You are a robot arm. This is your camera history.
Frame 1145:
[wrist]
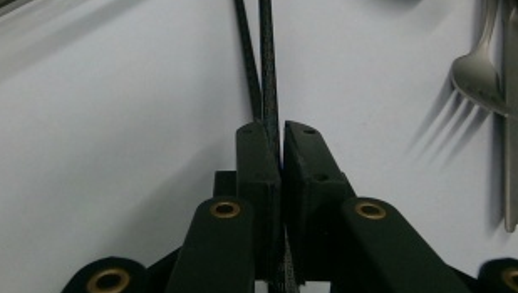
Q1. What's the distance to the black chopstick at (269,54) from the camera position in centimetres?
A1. 12.6

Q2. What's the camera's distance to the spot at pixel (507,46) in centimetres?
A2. 18.4

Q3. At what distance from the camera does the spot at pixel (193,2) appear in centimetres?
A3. 16.7

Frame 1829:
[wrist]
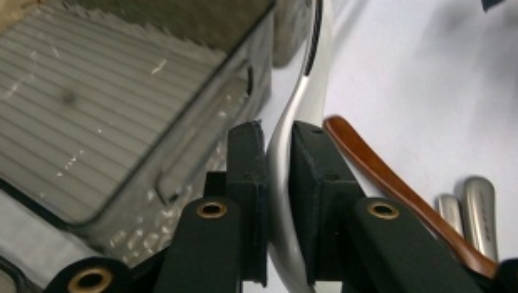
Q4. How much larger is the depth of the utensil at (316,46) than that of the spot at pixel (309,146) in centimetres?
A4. 3.9

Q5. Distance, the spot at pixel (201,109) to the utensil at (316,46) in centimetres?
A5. 6.3

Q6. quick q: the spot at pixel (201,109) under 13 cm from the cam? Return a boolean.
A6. False

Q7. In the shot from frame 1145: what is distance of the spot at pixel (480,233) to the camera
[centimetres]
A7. 13.6

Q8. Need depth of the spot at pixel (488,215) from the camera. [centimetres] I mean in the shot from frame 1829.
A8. 19.9

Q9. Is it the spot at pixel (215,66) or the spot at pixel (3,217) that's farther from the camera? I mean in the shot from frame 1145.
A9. spot at pixel (215,66)

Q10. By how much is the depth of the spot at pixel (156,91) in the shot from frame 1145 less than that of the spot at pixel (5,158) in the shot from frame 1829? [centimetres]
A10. 8.5

